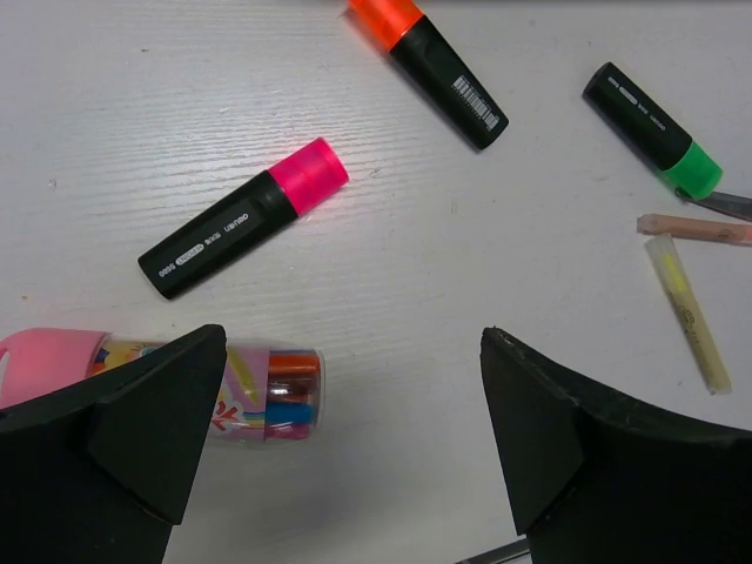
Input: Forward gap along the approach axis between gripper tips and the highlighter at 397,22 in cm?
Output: 16.5 cm
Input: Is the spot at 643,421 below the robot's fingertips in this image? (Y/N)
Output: Y
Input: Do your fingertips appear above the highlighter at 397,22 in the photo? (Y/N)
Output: N
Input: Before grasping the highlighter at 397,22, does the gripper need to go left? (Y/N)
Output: N
